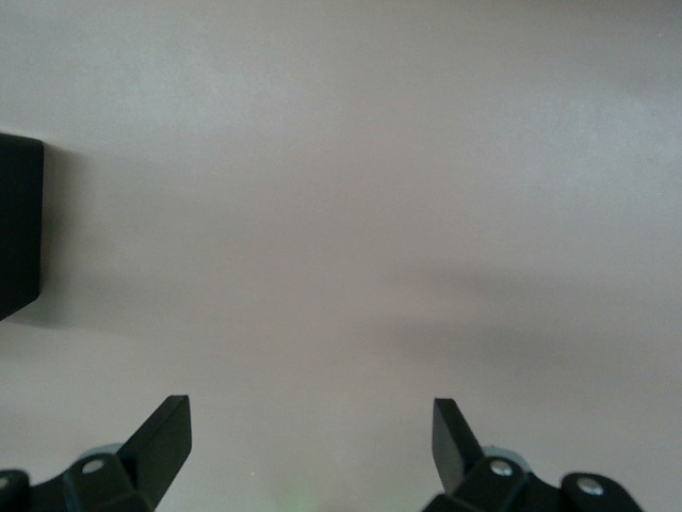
sensor-to-pixel (x=622, y=398) distance: 60.0 cm.
line length pixel (x=622, y=398) to pixel (x=305, y=169): 56.4 cm.
real distance pixel (x=636, y=59) to pixel (x=301, y=86): 41.4 cm.
